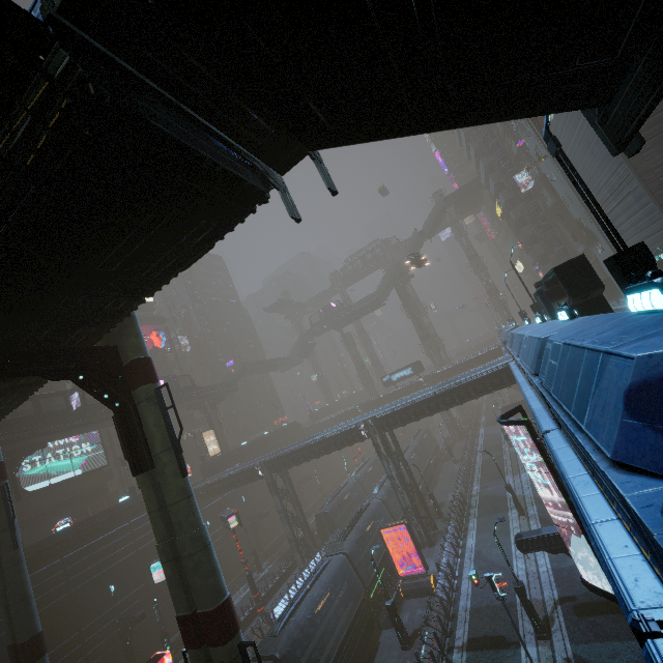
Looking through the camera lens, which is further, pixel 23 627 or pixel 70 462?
pixel 70 462

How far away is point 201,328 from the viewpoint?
69.8 metres

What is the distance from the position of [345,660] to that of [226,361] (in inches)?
2419

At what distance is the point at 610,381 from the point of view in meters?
3.24

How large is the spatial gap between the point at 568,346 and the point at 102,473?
5483cm

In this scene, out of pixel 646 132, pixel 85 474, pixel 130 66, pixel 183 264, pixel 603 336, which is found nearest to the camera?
pixel 603 336

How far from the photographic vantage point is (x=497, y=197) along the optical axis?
169ft

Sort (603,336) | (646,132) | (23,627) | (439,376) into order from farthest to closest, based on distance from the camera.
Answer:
(439,376) > (646,132) > (23,627) > (603,336)

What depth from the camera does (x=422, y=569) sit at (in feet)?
85.8

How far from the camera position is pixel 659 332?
325cm

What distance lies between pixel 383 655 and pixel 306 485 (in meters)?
41.4

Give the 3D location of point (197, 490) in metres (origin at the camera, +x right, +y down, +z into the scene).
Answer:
(-16.07, 19.05, 39.72)

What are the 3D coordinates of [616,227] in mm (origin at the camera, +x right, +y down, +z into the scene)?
(21510, -7847, 24984)

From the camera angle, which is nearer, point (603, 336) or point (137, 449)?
point (603, 336)

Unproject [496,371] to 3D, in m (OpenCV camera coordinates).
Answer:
(12.78, 3.08, 25.64)

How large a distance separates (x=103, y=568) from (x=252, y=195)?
130 feet

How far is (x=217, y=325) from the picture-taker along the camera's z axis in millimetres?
75688

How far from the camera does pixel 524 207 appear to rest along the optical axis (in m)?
44.1

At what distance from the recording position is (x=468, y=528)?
28828mm

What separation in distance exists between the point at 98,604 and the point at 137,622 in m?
4.24

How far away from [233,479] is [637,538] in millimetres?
40308

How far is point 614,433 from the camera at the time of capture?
290 centimetres

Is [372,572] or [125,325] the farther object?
[372,572]
